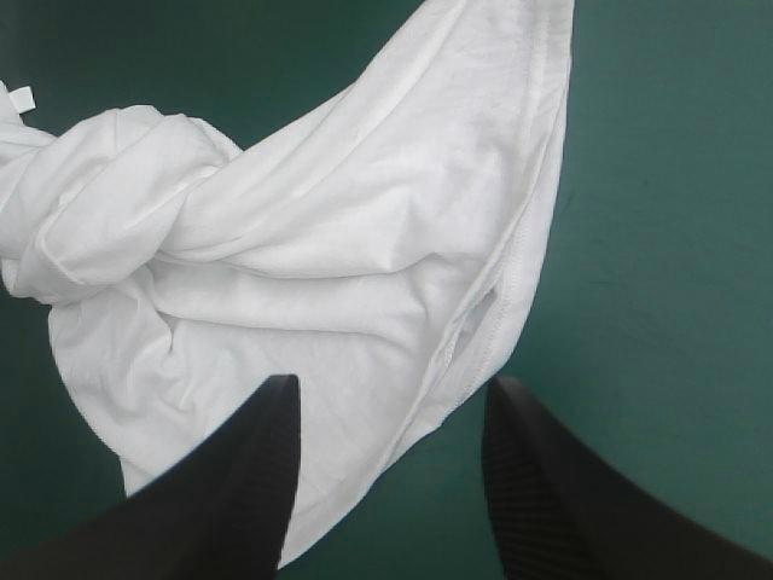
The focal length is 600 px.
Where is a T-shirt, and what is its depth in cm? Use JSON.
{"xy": [327, 242], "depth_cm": 29.1}
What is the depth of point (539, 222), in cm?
29.8
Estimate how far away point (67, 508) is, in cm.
34.2
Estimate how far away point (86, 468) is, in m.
0.34
